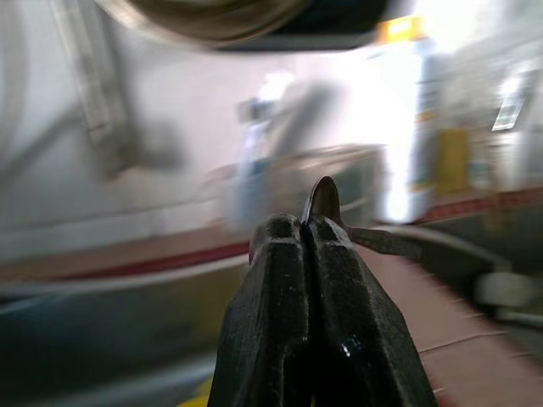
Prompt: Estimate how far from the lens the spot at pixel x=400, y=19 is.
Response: 0.360 m.

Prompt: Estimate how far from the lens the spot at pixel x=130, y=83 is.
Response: 0.376 m.

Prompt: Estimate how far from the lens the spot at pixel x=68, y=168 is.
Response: 0.387 m.

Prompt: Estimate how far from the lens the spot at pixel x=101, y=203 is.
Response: 0.410 m.

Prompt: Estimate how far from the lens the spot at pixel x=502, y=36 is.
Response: 0.393 m.

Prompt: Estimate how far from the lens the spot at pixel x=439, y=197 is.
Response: 0.478 m.

